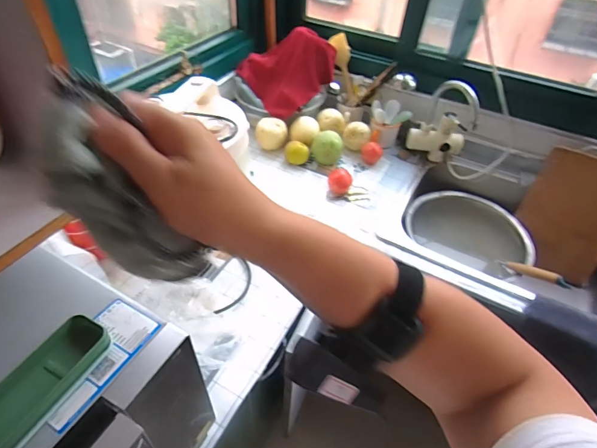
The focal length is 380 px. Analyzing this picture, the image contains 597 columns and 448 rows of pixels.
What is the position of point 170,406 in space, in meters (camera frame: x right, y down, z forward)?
(-0.147, 0.209, 0.429)

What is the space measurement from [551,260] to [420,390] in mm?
1106

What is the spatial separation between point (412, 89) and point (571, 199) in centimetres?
54.1

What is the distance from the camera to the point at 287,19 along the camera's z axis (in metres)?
1.25

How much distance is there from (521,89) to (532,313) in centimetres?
68.4

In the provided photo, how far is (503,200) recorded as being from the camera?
112.0 cm

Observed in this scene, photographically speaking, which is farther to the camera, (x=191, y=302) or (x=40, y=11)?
(x=191, y=302)

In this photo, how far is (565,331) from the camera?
0.77 metres

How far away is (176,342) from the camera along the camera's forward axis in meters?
0.39

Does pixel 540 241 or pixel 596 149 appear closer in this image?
pixel 596 149

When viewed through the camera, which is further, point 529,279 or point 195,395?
point 529,279

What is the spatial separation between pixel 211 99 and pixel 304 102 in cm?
36.0

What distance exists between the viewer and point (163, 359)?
38.2cm

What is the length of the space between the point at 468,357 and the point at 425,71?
108.4cm

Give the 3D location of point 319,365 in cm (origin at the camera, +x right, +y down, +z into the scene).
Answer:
(1.4, 9.2, 24.6)

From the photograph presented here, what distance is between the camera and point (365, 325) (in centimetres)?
24.0

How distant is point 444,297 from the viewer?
253mm

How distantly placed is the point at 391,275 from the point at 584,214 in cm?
109.2

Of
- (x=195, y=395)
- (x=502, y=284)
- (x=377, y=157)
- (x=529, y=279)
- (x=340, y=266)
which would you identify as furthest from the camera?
(x=377, y=157)

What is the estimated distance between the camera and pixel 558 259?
1.13m

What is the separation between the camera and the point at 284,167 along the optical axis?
108.9 centimetres

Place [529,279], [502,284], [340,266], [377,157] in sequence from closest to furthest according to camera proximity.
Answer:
[340,266], [502,284], [529,279], [377,157]

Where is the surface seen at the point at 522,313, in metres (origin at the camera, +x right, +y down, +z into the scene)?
(0.469, 0.187, 0.795)
